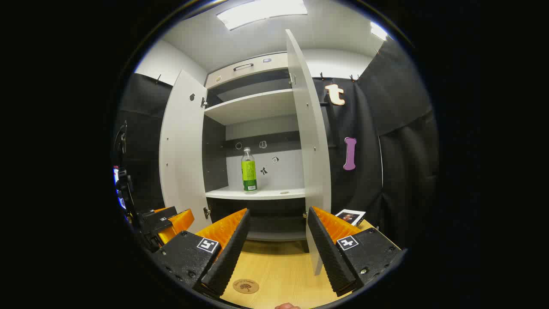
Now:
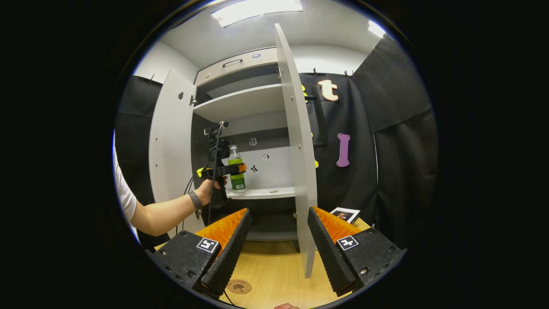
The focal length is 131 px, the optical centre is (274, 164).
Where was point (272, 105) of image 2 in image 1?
[283, 109]
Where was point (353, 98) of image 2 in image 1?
[359, 102]
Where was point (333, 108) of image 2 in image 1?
[340, 112]
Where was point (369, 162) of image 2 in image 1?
[374, 165]
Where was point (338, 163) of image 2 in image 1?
[345, 166]
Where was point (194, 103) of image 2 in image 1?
[206, 105]
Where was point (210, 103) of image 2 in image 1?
[222, 106]
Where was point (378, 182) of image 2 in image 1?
[383, 185]
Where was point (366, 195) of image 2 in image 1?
[371, 198]
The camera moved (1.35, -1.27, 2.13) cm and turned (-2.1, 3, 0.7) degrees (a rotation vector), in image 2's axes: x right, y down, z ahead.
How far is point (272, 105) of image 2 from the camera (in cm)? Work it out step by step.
Match in image 1: (283, 109)
Lens distortion: too large to triangulate
Depth by eye ≈ 60.8 cm
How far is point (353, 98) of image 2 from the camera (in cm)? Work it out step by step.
Match in image 1: (359, 102)
Lens distortion: too large to triangulate
Depth by eye ≈ 80.5 cm
